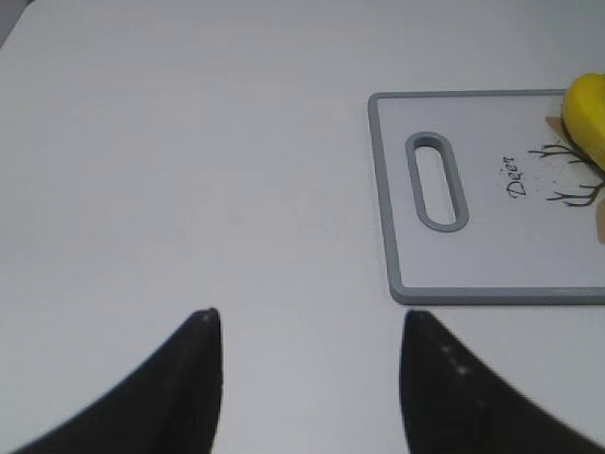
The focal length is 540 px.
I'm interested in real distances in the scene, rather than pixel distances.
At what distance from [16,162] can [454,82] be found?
41.7 centimetres

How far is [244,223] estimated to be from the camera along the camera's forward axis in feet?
1.415

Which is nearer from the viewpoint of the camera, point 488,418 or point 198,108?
point 488,418

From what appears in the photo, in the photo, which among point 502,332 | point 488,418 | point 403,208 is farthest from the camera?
point 403,208

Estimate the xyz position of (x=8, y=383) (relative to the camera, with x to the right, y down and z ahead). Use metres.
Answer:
(-0.190, 0.101, 0.354)

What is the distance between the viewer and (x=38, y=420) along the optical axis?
33.9 centimetres

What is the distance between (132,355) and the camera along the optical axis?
0.364 m

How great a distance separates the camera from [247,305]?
385 millimetres

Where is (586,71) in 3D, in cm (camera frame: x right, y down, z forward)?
(28.6, -15.6, 54.1)

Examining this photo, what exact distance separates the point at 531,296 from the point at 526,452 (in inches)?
13.33

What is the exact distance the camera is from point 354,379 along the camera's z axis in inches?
13.81

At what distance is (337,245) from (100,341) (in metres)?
0.182

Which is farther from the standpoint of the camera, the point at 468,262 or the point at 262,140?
the point at 262,140

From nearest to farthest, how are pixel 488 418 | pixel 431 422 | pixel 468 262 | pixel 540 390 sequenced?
pixel 488 418, pixel 431 422, pixel 540 390, pixel 468 262

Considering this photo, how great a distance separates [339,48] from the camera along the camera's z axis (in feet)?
1.888

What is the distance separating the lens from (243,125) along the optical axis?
50.3 cm

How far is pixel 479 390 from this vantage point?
8.6 centimetres

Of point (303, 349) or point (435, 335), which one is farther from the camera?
point (303, 349)

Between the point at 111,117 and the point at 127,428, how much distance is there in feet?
1.588

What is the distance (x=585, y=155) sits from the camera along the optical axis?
0.461 meters

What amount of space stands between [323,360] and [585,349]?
0.174m

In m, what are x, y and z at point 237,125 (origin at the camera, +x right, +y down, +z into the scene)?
(-0.061, -0.096, 0.503)

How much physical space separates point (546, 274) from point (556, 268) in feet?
0.033
